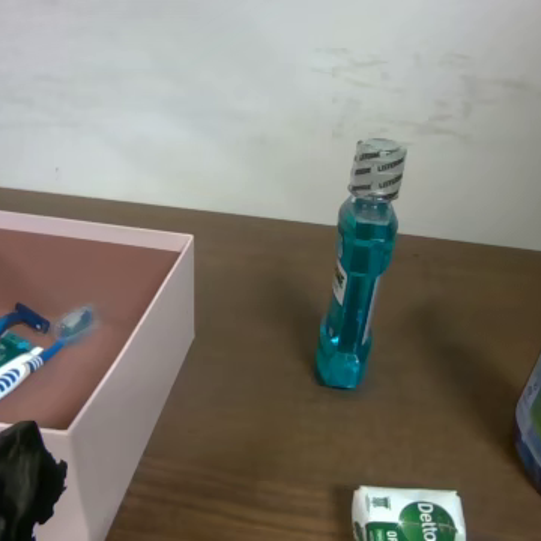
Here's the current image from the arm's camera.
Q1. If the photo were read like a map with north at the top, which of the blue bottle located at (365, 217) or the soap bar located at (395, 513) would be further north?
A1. the blue bottle

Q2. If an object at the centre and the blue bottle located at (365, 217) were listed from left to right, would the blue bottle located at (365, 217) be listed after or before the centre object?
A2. after

